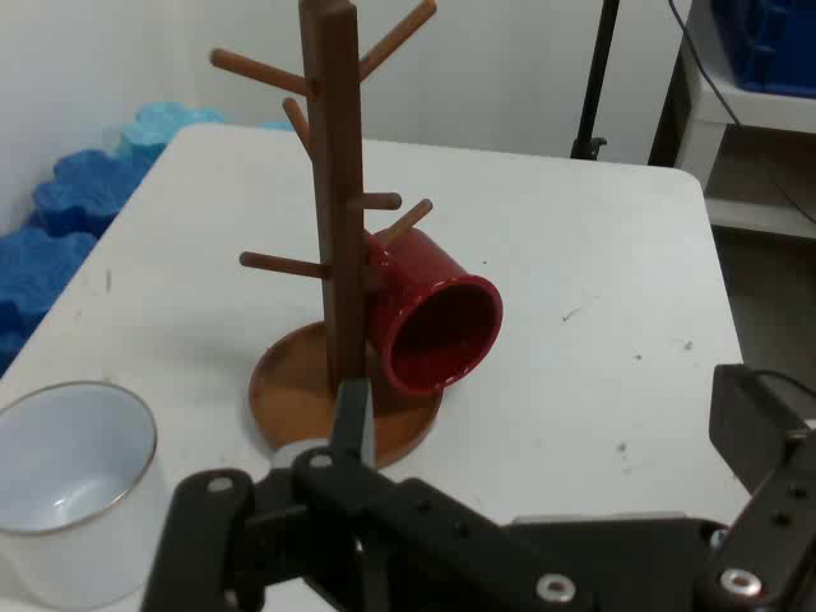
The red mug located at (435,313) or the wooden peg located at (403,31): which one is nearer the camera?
wooden peg
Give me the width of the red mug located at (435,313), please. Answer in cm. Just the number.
9.7
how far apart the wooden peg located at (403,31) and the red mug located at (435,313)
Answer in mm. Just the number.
237
